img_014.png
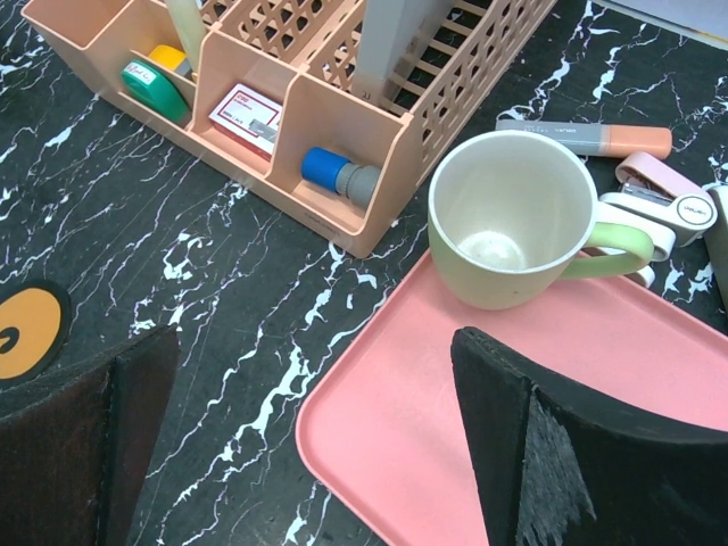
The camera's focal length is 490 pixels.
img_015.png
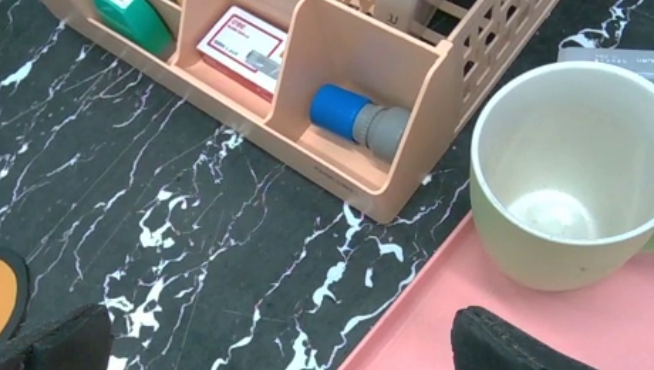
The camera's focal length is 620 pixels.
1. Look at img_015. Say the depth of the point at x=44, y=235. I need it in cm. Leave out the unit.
40.6
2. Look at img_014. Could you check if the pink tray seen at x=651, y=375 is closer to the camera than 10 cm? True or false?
False.
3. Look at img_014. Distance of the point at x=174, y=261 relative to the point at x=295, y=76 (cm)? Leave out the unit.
17.0
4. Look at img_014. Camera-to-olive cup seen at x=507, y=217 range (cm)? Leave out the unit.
32.3
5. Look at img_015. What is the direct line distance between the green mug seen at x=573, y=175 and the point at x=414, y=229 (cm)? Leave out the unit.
9.0
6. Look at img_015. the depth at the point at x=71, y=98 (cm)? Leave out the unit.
45.2
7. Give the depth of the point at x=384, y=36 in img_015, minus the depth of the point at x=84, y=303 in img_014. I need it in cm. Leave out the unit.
-6.3
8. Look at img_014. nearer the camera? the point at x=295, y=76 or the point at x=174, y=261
point at x=295, y=76
